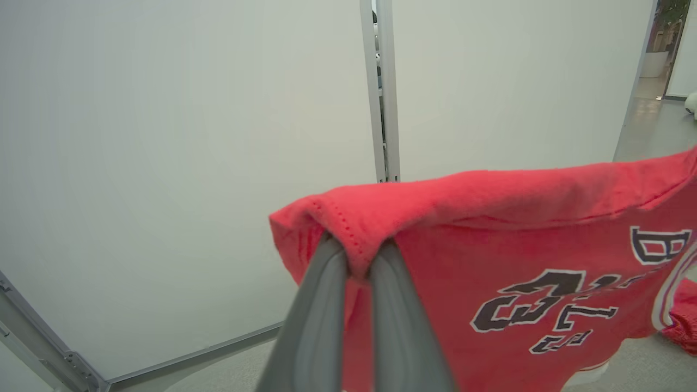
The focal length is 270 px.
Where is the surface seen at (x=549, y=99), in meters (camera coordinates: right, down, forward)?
(0.672, -0.294, 0.870)

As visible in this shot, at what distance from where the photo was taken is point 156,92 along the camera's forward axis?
54.1 centimetres

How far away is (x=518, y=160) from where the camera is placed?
93.6 cm

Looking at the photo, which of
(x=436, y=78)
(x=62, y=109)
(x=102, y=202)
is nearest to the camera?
(x=62, y=109)

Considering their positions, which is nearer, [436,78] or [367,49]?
[367,49]

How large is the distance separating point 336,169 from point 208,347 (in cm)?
72.5

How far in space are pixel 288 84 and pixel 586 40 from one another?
963 millimetres

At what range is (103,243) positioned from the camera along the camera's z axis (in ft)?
2.06

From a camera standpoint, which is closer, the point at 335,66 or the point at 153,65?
the point at 153,65

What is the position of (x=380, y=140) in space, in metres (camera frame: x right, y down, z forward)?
(0.093, -0.135, 0.765)

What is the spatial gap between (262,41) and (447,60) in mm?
481

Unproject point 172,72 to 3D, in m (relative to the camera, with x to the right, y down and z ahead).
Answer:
(-0.360, -0.238, 0.535)

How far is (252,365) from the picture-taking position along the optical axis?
48.2 cm

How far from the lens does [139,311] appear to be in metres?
0.73

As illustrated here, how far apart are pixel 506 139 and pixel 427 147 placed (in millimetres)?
300

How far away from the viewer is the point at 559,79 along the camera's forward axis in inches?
33.48

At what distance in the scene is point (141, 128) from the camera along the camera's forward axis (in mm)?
562

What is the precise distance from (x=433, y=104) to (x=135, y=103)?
727 mm

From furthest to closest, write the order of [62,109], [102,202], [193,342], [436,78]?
[193,342] → [436,78] → [102,202] → [62,109]

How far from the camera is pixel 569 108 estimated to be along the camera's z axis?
35.76 inches

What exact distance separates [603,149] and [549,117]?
0.37m

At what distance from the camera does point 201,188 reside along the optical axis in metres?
0.66

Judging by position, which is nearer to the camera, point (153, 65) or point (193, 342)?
point (153, 65)
